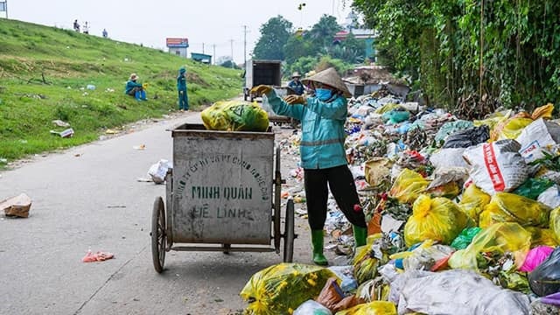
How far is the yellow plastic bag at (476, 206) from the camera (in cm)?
533.6
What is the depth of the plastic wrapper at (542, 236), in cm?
441.8
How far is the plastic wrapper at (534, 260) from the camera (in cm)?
368.4
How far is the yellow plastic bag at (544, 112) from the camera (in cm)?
700.8
